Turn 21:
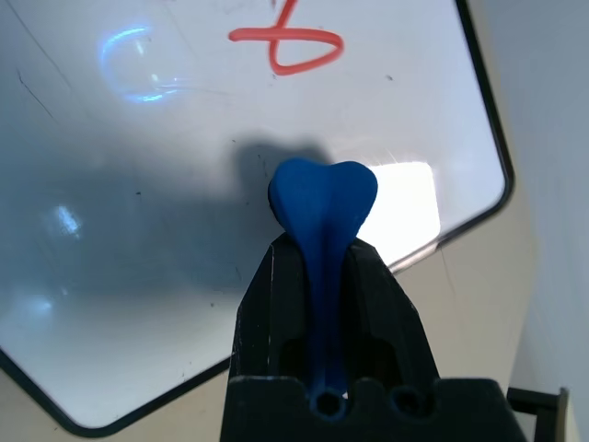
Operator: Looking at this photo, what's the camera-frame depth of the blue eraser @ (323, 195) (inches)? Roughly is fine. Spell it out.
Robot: five inches
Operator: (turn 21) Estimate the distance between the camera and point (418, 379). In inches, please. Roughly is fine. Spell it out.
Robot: three inches
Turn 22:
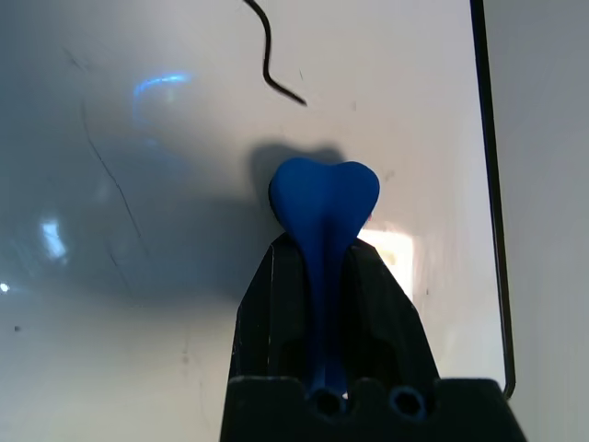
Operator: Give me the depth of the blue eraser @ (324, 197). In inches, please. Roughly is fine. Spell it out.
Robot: five inches
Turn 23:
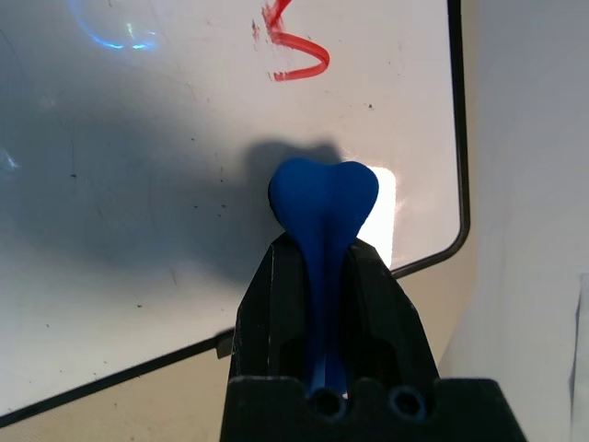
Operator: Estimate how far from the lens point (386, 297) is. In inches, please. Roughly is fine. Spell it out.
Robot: four inches
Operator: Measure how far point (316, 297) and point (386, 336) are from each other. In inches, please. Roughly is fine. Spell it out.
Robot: one inch
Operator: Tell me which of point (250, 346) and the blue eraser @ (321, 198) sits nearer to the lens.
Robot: point (250, 346)
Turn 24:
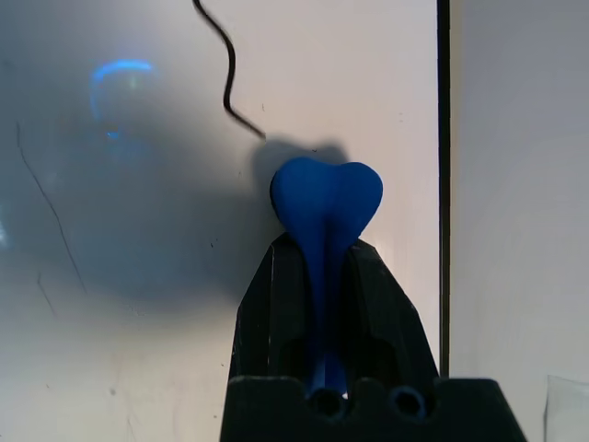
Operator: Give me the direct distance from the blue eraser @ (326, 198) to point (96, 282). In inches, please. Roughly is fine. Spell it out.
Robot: three inches
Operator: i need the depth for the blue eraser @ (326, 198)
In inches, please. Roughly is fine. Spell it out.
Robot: five inches
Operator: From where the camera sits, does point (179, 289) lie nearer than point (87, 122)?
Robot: no
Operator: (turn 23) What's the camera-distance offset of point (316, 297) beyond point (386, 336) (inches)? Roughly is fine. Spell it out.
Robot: one inch
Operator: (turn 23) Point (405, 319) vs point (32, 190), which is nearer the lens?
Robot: point (405, 319)
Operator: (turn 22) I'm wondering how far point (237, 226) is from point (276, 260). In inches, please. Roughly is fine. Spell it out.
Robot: two inches
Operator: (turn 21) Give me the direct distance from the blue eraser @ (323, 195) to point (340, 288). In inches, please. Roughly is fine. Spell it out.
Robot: one inch
